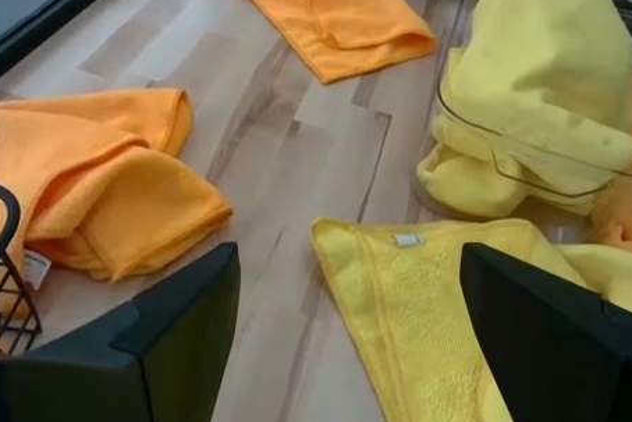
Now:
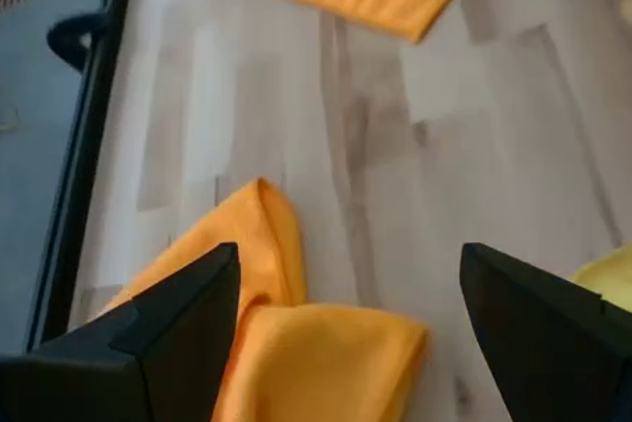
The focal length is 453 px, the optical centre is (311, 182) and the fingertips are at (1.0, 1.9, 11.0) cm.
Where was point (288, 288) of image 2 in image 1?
[161, 154]
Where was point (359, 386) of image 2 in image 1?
[173, 216]
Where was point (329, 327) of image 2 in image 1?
[177, 177]
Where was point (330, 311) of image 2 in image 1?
[184, 169]
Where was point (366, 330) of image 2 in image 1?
[197, 190]
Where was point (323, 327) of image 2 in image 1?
[173, 175]
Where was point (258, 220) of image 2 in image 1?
[168, 110]
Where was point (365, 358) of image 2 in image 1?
[186, 204]
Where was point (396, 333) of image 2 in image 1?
[213, 201]
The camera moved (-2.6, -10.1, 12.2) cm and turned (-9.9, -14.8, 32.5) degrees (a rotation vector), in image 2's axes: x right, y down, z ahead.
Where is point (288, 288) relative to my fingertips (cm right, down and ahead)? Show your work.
In image 1: (161, 154)
Lens distortion: small
With the camera's turn undone = (161, 154) rotated by (9.9, 14.8, -32.5) degrees = (263, 132)
Shift in y = 132 − 288 = -156 px
Pixels from centre = 132 − 182 = -50 px
Depth = (focal length × move down − pixels from centre × move ahead) / shift = (453 × (-10.1) − (-50) × 12.2) / (-156) = (-4575.3 − (-610)) / (-156) = -3965.3 / (-156) = 25.4 cm
Right of the camera = (x − centre x) × depth / focal length = (288 − 311) × 25.4 / 453 = -1.3 cm
Down from the camera = (y − centre y) × depth / focal length = (288 − 182) × 25.4 / 453 = 5.9 cm
From the fingertips = (right, down, depth) − fingertips = (-1.3, 5.9, 25.4) − (1.0, 1.9, 11.0) = (-2.3, 4.0, 14.4) cm
Would closing now pinch that exact spot? no
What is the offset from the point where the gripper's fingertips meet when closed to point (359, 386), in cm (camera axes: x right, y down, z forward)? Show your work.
In image 1: (173, 216)
Lens distortion: small
With the camera's turn undone = (173, 216) rotated by (9.9, 14.8, -32.5) degrees = (305, 176)
Shift in y = 176 − 386 = -210 px
Pixels from centre = 176 − 182 = -6 px
Depth = (focal length × move down − pixels from centre × move ahead) / shift = (453 × (-10.1) − (-6) × 12.2) / (-210) = (-4575.3 − (-73.2)) / (-210) = -4502.1 / (-210) = 21.4 cm
Right of the camera = (x − centre x) × depth / focal length = (359 − 311) × 21.4 / 453 = 2.3 cm
Down from the camera = (y − centre y) × depth / focal length = (386 − 182) × 21.4 / 453 = 9.6 cm
From the fingertips = (right, down, depth) − fingertips = (2.3, 9.6, 21.4) − (1.0, 1.9, 11.0) = (1.3, 7.7, 10.4) cm
Would closing now pinch that exact spot? no
